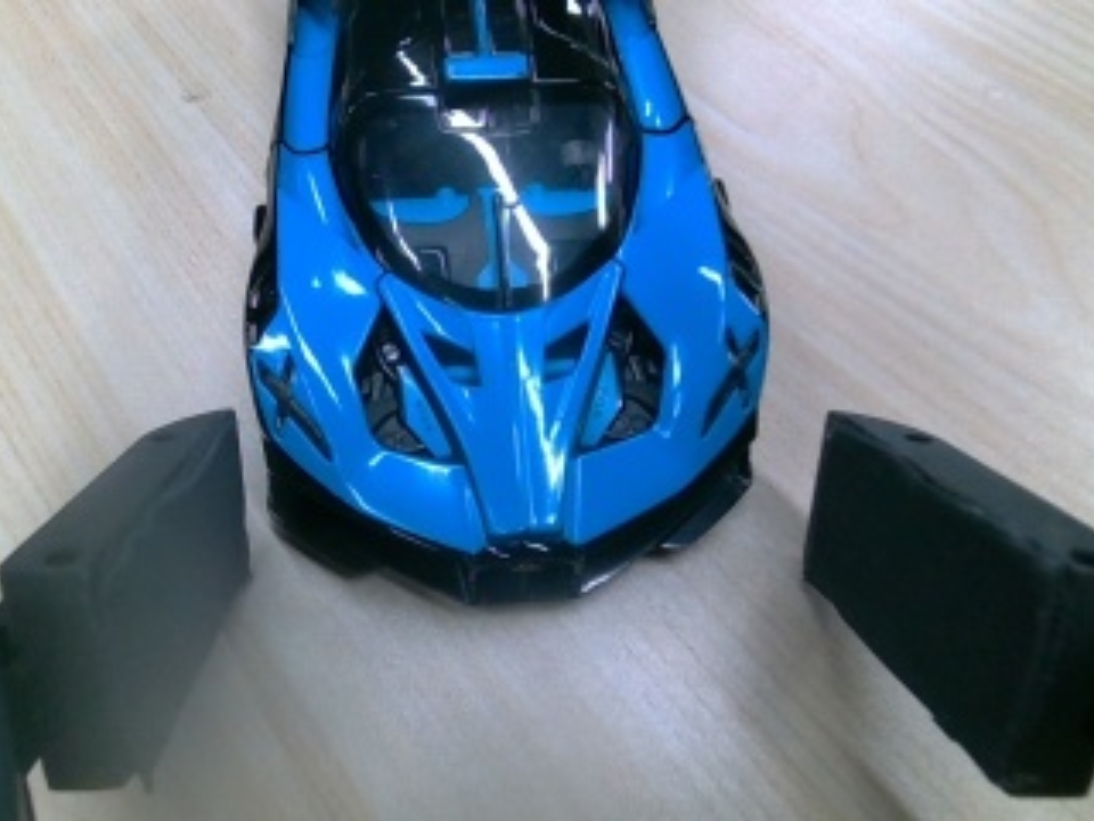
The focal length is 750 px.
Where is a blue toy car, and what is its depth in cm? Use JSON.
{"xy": [507, 313], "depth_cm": 9.7}
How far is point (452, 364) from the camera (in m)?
0.095
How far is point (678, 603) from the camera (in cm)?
10.0
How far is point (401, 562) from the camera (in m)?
0.093
